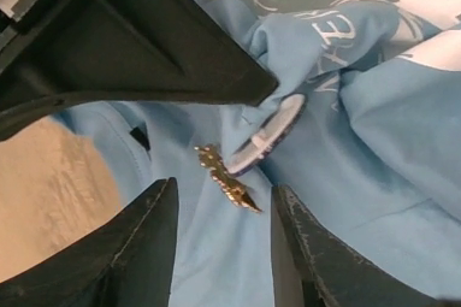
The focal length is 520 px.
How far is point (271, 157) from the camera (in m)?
0.243
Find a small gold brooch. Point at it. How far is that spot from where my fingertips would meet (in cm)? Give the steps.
Where the fingertips would meet: at (224, 198), depth ≈ 14.8 cm
Small gold brooch: at (234, 190), depth ≈ 23.5 cm
Forward = object depth - fingertip depth = 23.5 - 14.8 = 8.7 cm
Right of the fingertips ≈ 0.0 cm
Down from the fingertips ≈ 1.1 cm
Total distance = √(forward² + right² + down²) = √(8.7² + 0.0² + 1.1²) = 8.8 cm
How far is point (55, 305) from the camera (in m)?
0.067
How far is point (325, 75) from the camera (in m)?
0.220
